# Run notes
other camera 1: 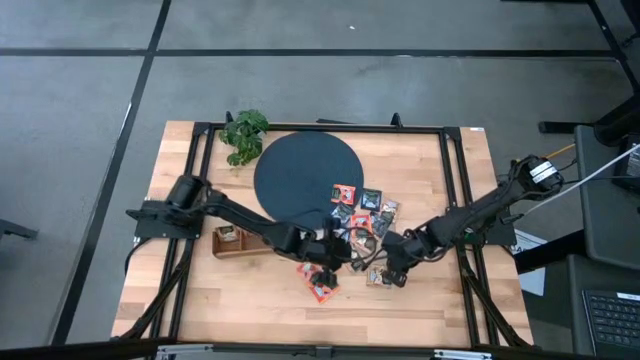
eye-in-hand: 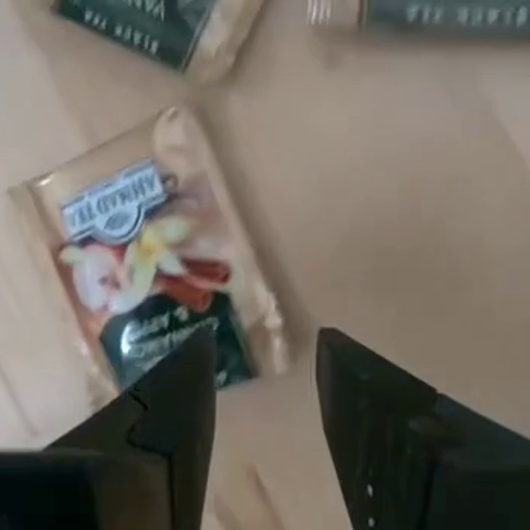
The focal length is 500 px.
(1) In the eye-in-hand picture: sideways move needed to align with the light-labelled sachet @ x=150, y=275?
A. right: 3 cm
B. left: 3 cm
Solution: B
